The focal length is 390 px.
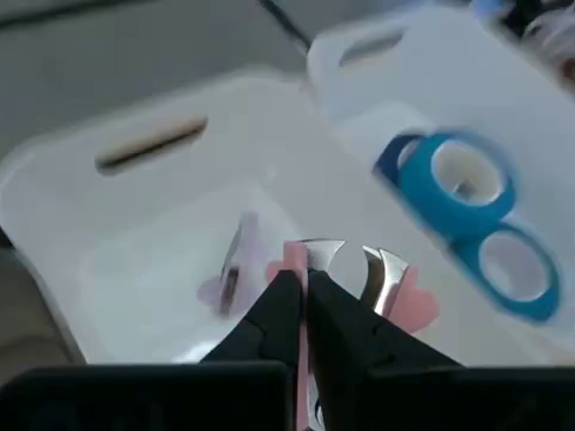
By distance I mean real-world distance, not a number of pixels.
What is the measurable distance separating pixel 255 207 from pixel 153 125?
0.083 meters

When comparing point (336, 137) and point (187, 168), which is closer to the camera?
point (336, 137)

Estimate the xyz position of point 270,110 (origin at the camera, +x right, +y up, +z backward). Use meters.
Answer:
(-0.009, 0.052, -0.194)

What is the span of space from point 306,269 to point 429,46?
228 millimetres

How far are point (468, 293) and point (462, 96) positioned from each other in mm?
176

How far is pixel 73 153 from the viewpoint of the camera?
15.5cm

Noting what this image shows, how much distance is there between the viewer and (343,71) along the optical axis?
24.1cm

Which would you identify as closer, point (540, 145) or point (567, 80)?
point (540, 145)

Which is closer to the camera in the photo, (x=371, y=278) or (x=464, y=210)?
(x=371, y=278)

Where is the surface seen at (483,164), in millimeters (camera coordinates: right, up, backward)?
(114, 30, -232)

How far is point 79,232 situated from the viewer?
17.9cm

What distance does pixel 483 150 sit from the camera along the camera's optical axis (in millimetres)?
235

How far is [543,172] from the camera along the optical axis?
25.8 cm

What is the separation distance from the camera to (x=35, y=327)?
0.588 ft

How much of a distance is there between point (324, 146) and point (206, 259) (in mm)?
89

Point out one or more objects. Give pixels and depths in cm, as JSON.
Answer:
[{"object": "pink staple remover", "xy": [297, 256], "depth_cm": 12.5}]

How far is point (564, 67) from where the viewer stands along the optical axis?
391 mm

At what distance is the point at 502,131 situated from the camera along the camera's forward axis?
0.268 m
